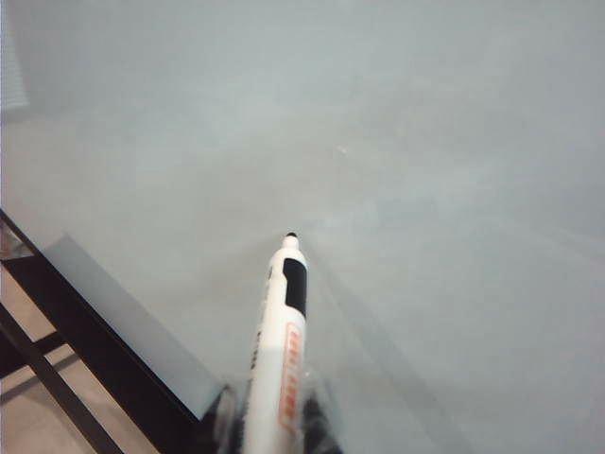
> Tell me if pixel x=23, y=269 is nearer to the camera than 0.23m. True or false?
false
> Tell me if pixel x=103, y=346 is nearer to the camera than 0.16m. True or false?
false
> Tell me if pixel x=43, y=293 is nearer to the camera than 0.9m. True or false?
true
